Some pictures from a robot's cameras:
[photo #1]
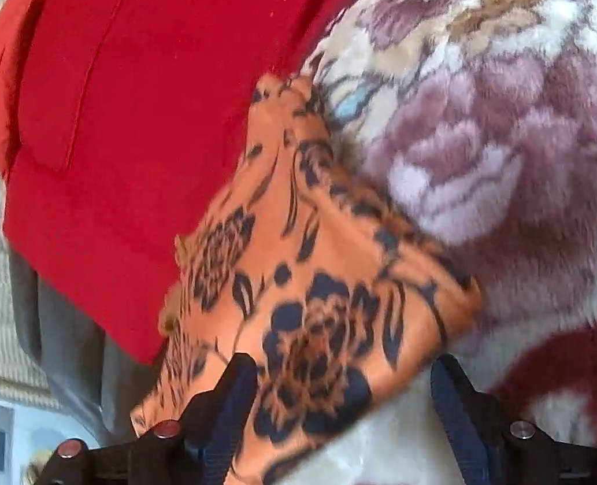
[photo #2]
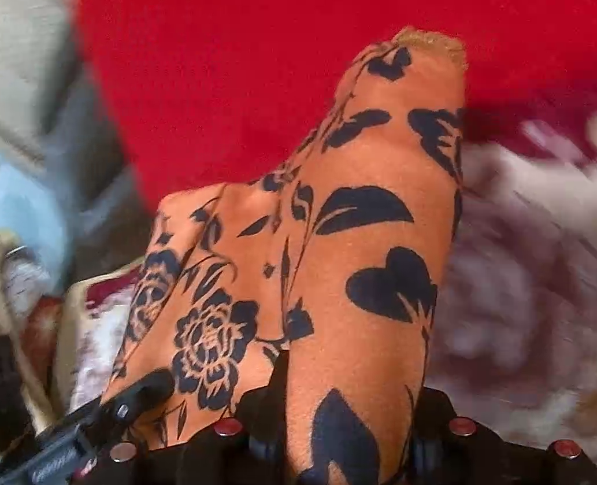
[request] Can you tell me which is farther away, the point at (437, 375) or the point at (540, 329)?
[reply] The point at (437, 375)
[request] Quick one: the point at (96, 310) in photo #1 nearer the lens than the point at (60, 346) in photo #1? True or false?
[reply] True
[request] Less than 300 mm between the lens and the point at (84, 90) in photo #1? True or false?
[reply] False
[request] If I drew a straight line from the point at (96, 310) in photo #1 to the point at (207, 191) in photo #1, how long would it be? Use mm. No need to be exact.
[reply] 376 mm
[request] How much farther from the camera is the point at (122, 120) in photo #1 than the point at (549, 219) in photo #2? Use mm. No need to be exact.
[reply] 323 mm
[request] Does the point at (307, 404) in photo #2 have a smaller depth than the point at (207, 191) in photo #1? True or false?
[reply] True
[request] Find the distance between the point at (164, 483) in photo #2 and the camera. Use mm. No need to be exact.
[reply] 65 mm
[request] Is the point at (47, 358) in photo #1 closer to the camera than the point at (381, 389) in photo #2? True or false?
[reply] False
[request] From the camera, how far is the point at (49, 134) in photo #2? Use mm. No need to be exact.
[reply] 775 mm
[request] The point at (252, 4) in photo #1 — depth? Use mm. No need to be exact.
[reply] 398 mm
